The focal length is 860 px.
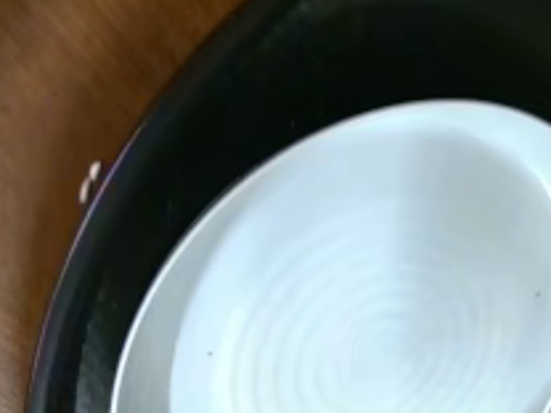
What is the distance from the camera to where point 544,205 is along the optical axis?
284 millimetres

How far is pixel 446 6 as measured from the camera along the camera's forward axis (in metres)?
0.25

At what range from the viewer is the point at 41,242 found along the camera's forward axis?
0.793ft

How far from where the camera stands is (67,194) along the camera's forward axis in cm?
23.9

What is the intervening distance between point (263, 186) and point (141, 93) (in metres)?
0.04

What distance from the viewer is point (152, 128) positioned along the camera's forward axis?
221 millimetres

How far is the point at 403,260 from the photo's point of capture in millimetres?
278

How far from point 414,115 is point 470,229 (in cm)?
5.2

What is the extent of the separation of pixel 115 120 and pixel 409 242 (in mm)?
101

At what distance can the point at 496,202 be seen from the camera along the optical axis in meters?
0.28

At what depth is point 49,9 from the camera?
22.1cm

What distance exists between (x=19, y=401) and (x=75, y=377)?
0.101ft

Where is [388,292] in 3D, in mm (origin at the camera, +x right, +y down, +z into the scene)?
(38, 28, 280)

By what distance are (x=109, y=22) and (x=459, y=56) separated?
104 millimetres

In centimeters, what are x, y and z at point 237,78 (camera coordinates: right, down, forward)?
(-0.9, -3.4, 23.0)

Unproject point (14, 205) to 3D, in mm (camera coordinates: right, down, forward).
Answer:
(-69, 0, 236)

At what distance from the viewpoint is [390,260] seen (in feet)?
0.91

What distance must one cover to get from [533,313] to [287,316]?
9.6 centimetres
